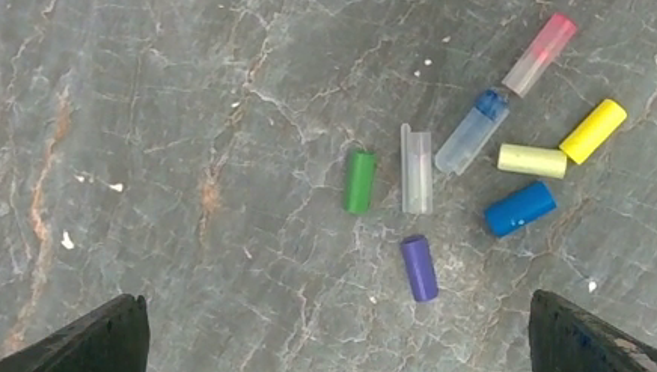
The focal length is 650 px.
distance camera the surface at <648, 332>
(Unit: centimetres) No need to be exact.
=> approximately 30 cm
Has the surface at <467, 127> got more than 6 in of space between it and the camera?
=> yes
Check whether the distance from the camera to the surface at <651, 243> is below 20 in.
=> yes
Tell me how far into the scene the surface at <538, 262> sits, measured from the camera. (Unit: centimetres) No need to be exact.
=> approximately 31 cm
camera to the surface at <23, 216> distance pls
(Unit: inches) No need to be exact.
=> approximately 15 in
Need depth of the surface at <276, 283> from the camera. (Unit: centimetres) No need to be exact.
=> approximately 35 cm
